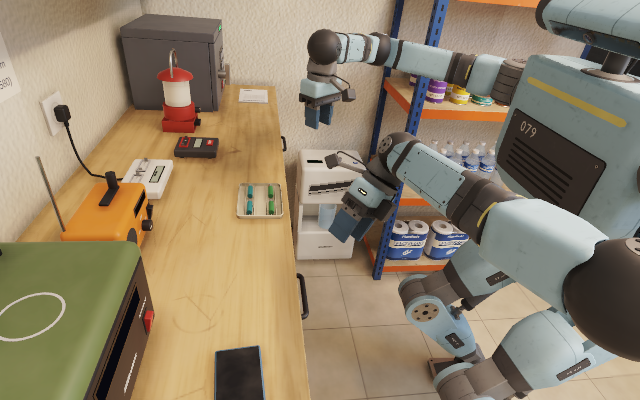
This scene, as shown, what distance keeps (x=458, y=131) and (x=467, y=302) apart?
3.586 ft

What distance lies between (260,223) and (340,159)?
100.3cm

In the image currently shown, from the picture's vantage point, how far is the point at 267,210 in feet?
2.977

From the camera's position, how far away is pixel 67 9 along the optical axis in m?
0.951

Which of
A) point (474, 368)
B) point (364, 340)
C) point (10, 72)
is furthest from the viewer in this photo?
point (364, 340)

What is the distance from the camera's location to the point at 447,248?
1.957 metres

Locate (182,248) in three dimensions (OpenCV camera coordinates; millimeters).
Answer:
(-286, 101, 770)

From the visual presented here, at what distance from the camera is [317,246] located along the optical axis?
2006 mm

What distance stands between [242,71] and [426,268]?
136.6 cm

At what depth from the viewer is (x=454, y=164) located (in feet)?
1.623

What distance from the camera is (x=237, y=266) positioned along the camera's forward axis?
2.430 ft

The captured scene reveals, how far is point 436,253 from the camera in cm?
196.6

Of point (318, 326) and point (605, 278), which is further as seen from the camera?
point (318, 326)

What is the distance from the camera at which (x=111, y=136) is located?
1172mm

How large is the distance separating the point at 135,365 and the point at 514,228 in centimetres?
50.3

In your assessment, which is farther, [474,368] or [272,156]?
[272,156]

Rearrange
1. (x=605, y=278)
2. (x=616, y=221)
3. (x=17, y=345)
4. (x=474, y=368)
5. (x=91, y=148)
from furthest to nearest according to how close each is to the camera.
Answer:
1. (x=91, y=148)
2. (x=474, y=368)
3. (x=616, y=221)
4. (x=17, y=345)
5. (x=605, y=278)

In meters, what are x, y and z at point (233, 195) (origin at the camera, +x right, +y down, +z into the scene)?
(-0.222, -0.012, 0.953)

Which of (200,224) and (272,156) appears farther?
(272,156)

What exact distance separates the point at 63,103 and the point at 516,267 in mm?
1057

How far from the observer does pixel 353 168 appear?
26.99 inches

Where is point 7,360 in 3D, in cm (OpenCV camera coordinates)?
(-30.4, 15.6, 36.1)

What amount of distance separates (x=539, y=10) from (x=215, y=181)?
86.1 cm
